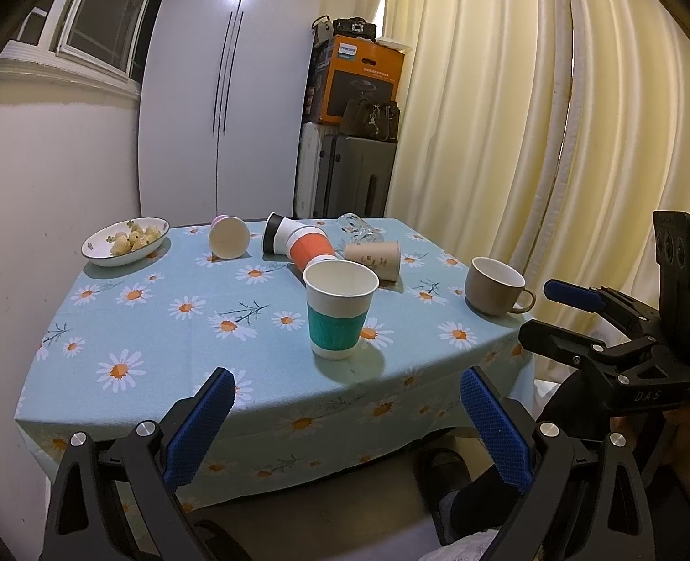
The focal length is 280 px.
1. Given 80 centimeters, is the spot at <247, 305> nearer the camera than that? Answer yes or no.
Yes
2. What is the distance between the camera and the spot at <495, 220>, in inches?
The camera is 39 inches from the spot at <495, 220>.
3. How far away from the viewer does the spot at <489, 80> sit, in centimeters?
Maybe 85 centimeters.
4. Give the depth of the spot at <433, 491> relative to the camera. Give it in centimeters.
About 47 centimeters from the camera.
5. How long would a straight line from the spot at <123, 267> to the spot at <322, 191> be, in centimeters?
That's roughly 122 centimeters.
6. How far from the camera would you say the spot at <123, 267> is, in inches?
I'd estimate 16 inches.
